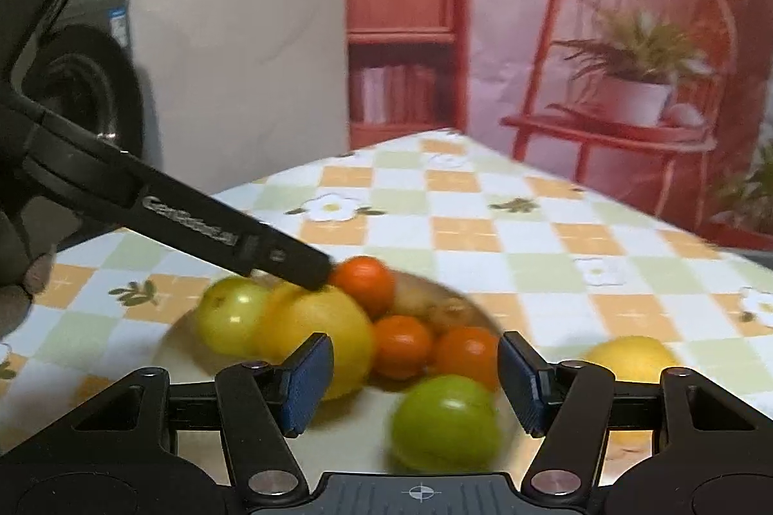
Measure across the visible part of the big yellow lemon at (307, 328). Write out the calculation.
True size ≈ 5.9 cm
Opposite edges: (266, 301), (369, 370)
Apparent size = √((369 - 266)² + (370 - 301)²) = 124 px
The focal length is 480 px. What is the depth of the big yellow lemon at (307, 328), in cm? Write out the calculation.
Depth = focal length · true size / apparent size = 480 · 5.9 / 124 = 22.8 cm
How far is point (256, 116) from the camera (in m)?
1.141
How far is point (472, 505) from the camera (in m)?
0.053
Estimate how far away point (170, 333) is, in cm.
23.8
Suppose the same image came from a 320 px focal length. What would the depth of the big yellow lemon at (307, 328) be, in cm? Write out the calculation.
Depth = focal length · true size / apparent size = 320 · 5.9 / 124 = 15.2 cm
